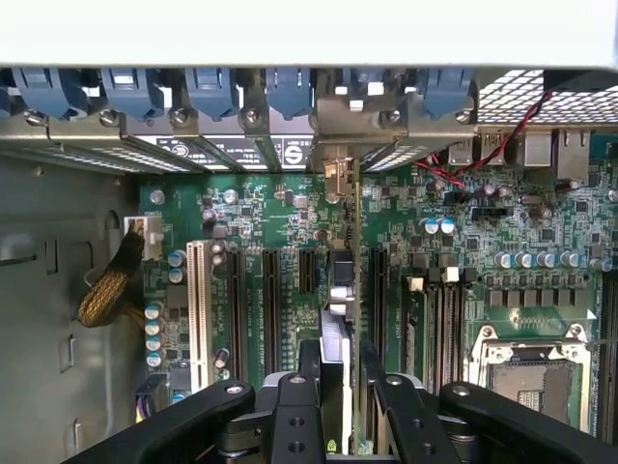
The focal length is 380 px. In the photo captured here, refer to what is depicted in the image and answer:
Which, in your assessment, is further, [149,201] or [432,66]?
[149,201]

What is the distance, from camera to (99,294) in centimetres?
15.1

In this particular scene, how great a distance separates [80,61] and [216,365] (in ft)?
0.592

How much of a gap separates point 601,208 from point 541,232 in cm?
4.0

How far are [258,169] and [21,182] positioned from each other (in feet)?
0.352

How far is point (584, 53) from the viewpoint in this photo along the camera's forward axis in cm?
6.8

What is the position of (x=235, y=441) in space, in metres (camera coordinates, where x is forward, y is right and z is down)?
(0.094, -0.018, 0.051)

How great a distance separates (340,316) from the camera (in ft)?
0.499

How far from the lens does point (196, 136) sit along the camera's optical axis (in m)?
0.112

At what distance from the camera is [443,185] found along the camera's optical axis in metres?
0.219

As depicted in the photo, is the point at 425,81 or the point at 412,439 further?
the point at 425,81

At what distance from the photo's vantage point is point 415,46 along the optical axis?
6.7cm

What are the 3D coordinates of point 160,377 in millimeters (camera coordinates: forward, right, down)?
(217, -85, 81)

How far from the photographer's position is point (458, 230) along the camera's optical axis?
22.3 cm

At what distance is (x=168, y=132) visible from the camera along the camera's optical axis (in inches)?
4.37

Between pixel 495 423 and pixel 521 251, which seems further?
pixel 521 251

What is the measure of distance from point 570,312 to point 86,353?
0.267m
